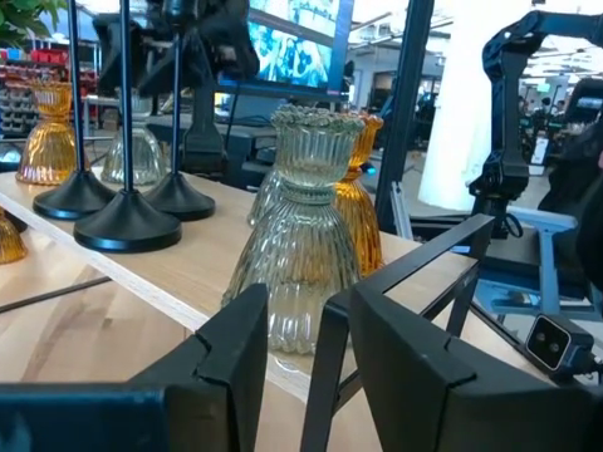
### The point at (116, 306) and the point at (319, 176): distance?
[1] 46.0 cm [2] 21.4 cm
[1]

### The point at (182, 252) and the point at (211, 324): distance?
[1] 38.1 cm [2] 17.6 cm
[2]

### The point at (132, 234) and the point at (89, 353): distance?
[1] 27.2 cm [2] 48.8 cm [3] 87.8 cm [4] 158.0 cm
[1]

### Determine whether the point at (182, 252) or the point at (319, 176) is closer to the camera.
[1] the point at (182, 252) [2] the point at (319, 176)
[2]

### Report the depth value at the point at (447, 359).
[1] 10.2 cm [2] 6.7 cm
[2]

